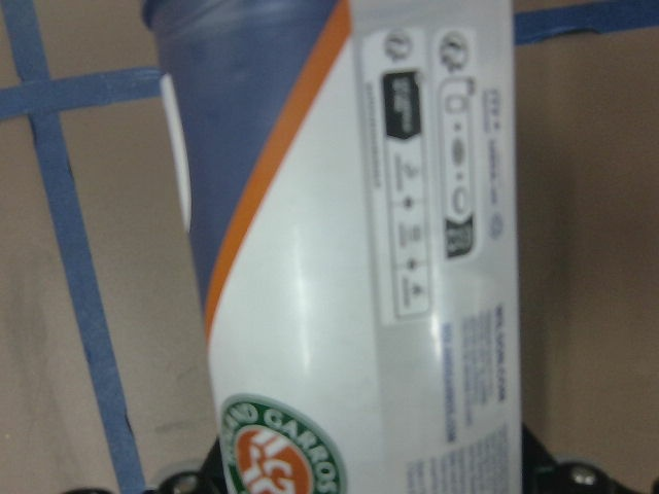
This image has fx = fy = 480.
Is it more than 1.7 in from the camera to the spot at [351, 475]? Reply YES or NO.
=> YES
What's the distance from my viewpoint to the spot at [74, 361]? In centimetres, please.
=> 17.4 cm
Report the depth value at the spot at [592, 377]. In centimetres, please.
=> 18.1 cm
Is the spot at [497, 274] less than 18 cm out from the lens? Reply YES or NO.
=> YES
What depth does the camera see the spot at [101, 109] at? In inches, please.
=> 6.2 in
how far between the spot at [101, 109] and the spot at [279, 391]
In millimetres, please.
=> 122 mm
